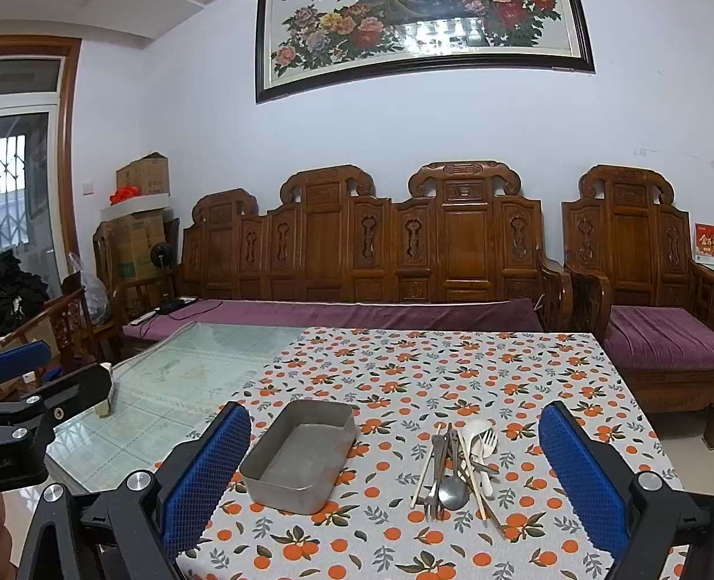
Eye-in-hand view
Relative to the camera, the empty metal tray at pixel [303, 455] sits at a depth of 0.5m.
The segment joining the empty metal tray at pixel [303, 455] and pixel [135, 182] has a length of 2.3m.
Depth-wise, pixel [609, 158] exceeds pixel [350, 359] by 0.4m.
